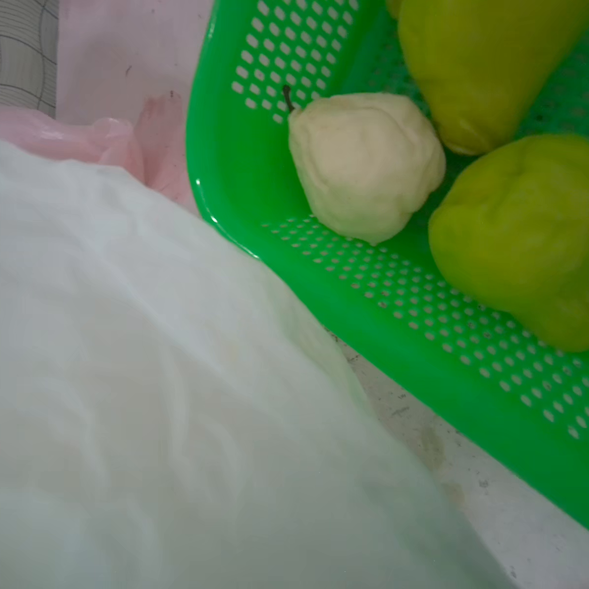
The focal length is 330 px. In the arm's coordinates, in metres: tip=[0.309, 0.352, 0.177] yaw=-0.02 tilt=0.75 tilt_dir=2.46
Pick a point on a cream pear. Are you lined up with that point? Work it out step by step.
Cream pear: at (362, 164)
Spot straight below the gripper: (390, 363)
Gap right in the image ≈ 0.003 m
Gap up in the image ≈ 0.104 m
Image right, in the arm's axes = (cos(yaw), sin(yaw)) = (cos(-0.02), sin(-0.02)) = (1.000, -0.020)
Image up, in the arm's axes = (-sin(yaw), cos(yaw)) = (0.020, 1.000)
Move = gap right * image right + gap up * image up = 0.003 * (1.000, -0.020) + 0.104 * (0.020, 1.000) = (0.005, 0.104) m
New position = tip + move = (0.309, 0.352) + (0.005, 0.104) = (0.314, 0.456) m
Length of the move = sqrt(0.005^2 + 0.104^2) = 0.104 m
Lined up (within 0.02 m)? 0.104 >= 0.02, so no
